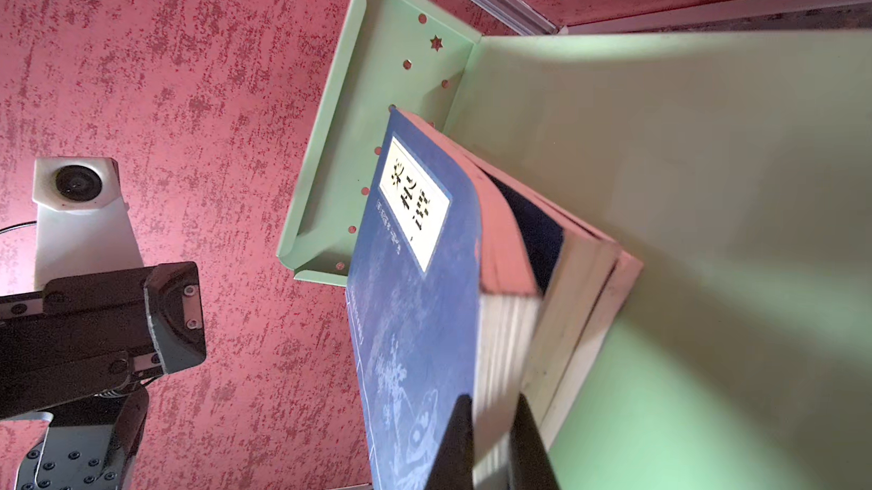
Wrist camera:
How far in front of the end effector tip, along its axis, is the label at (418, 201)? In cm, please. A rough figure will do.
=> 7
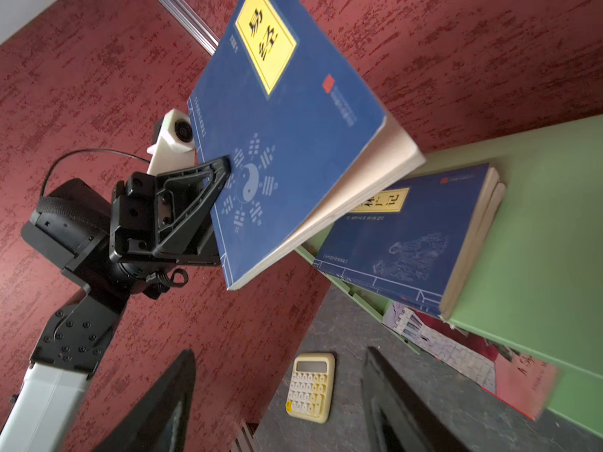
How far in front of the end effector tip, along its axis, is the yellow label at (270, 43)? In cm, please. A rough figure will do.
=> 12
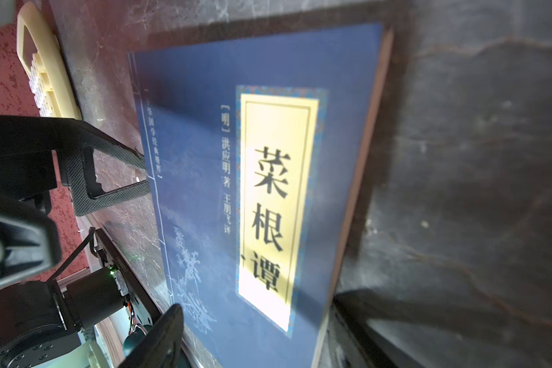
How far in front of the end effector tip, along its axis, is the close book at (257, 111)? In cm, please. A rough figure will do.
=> 2
